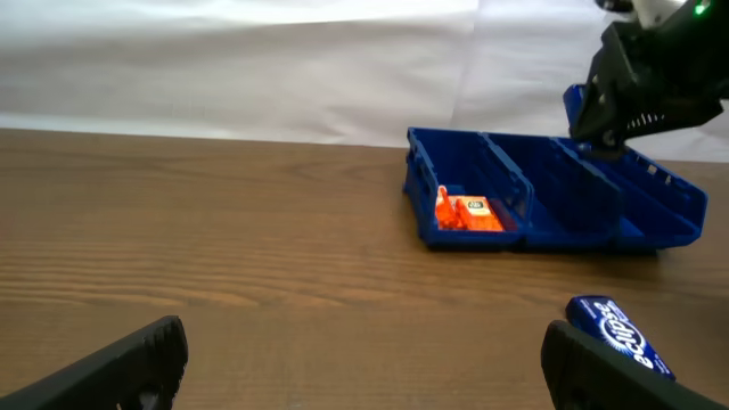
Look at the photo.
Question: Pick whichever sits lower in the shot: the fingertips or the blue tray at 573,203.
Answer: In the shot, the fingertips appear lower than the blue tray at 573,203.

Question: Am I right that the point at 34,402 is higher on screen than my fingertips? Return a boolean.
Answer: False.

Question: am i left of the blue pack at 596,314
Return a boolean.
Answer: True

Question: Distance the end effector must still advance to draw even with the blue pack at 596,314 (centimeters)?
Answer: It's 17.2 cm.

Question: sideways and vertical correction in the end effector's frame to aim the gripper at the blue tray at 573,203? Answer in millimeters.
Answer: Go 237 mm right and 118 mm down.

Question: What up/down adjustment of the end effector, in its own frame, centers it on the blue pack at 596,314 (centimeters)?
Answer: You'd move 14.1 cm down.

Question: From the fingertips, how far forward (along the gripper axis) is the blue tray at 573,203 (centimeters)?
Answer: I'd say 33.8 cm.

